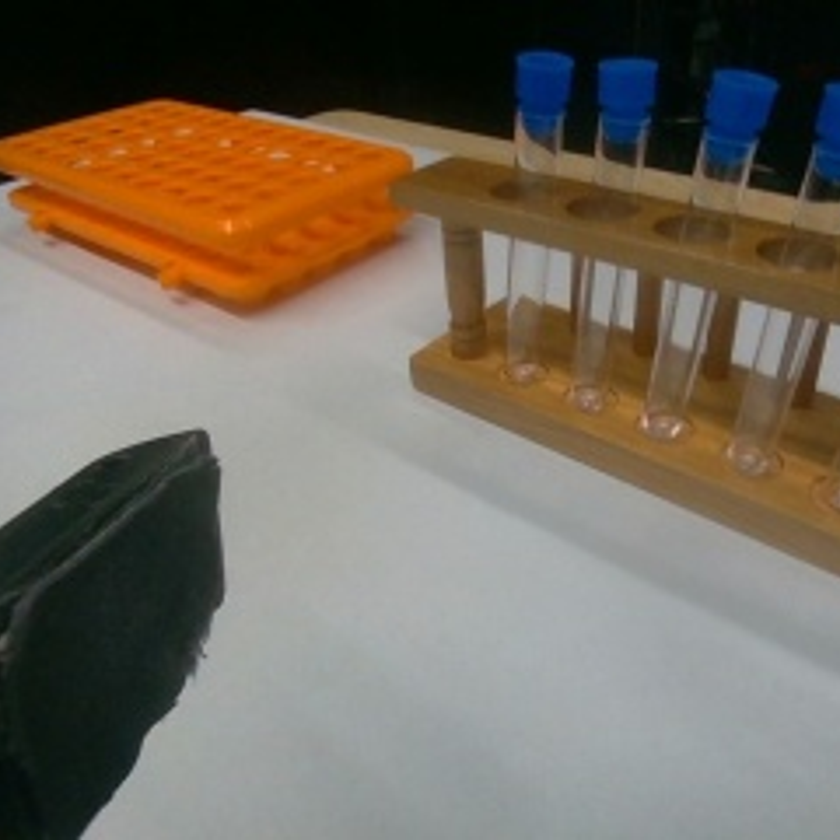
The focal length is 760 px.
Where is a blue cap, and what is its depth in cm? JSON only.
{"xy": [628, 75], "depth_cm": 20.4}
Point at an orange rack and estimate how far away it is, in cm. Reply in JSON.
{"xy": [229, 201], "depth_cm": 35.4}
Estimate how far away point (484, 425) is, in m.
0.287
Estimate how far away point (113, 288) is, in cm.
39.6
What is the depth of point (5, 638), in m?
0.055
